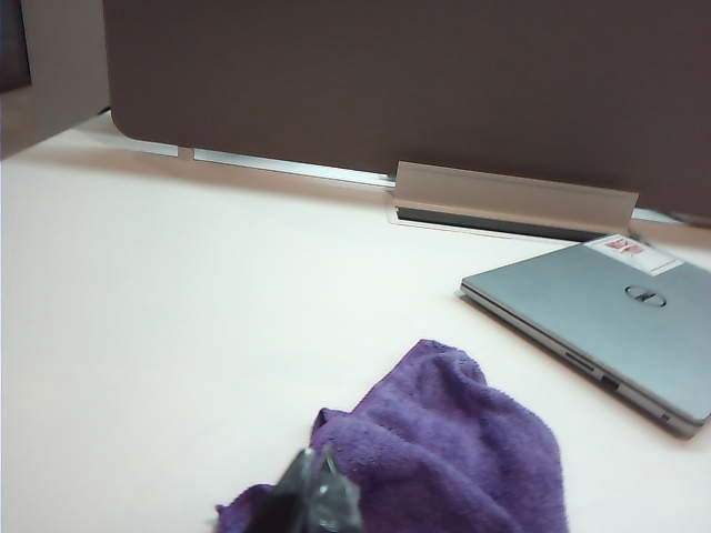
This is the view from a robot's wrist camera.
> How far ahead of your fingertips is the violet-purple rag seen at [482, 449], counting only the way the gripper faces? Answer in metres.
approximately 0.157 metres
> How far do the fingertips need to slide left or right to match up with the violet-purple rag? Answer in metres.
right 0.081 metres
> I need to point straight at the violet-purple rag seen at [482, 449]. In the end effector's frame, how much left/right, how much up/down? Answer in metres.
right 0.081 metres / down 0.172 metres
